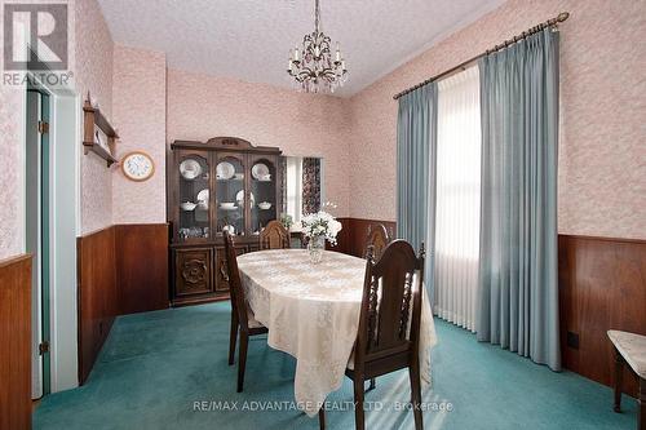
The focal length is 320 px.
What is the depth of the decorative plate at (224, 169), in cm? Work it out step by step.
Edges: (216, 170), (235, 170)
Actual size ≈ 27.0 cm
Size in pixels = 235 − 216 = 19 px
Distance = focal length × actual size / size in pixels = 320 × 27.0 / 19 = 454.7 cm
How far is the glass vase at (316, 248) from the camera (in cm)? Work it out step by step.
Edges: (316, 236), (316, 264)
Actual size ≈ 23.4 cm
Size in pixels = 264 − 236 = 28 px
Distance = focal length × actual size / size in pixels = 320 × 23.4 / 28 = 267.4 cm
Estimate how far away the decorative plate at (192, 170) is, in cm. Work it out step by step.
Edges: (179, 169), (202, 169)
Actual size ≈ 30.6 cm
Size in pixels = 202 − 179 = 23 px
Distance = focal length × actual size / size in pixels = 320 × 30.6 / 23 = 425.7 cm
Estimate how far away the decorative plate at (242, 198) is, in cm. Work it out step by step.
Edges: (235, 198), (255, 198)
Actual size ≈ 29.0 cm
Size in pixels = 255 − 235 = 20 px
Distance = focal length × actual size / size in pixels = 320 × 29.0 / 20 = 464.0 cm
